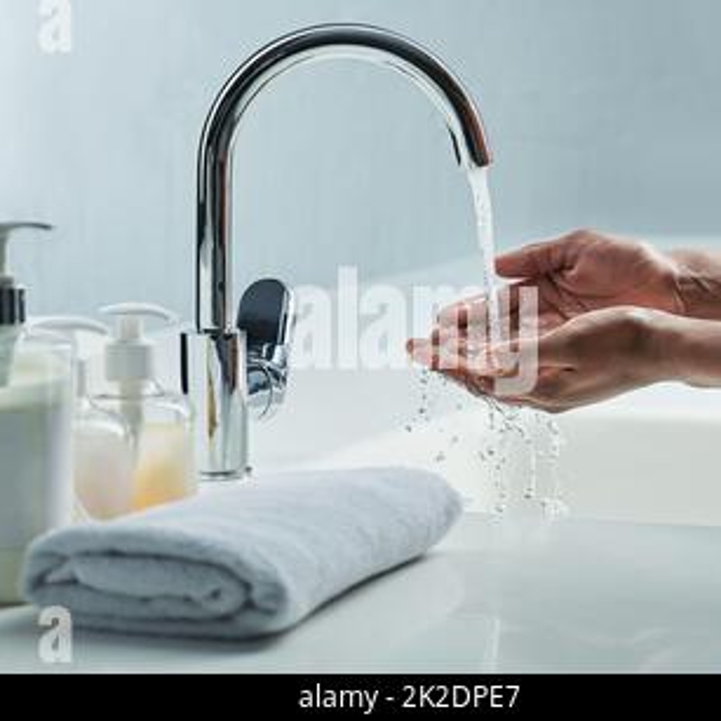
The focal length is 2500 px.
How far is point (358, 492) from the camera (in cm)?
142.7
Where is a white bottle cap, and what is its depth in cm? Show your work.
Pixel: (132, 341)
Opposite edges: (125, 381), (139, 304)
Span in the image = √((139 - 125)² + (381 - 304)²) = 78 px
Real span ≈ 4.6 cm
Depth = focal length × real span / span in the image = 2500 × 4.6 / 78 = 147.4 cm
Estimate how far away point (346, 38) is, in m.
1.638
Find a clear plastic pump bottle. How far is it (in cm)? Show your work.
Pixel: (149, 409)
Opposite edges: (123, 304), (170, 501)
Span in the image = √((170 - 123)² + (501 - 304)²) = 203 px
Real span ≈ 11.9 cm
Depth = focal length × real span / span in the image = 2500 × 11.9 / 203 = 146.6 cm
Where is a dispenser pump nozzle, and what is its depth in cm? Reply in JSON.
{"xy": [1, 280], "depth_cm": 133.2}
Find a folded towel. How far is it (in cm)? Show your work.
Pixel: (240, 553)
Opposite edges: (29, 595), (456, 510)
Span in the image = √((456 - 29)² + (595 - 510)²) = 435 px
Real span ≈ 22.7 cm
Depth = focal length × real span / span in the image = 2500 × 22.7 / 435 = 130.5 cm
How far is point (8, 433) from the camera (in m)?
1.312
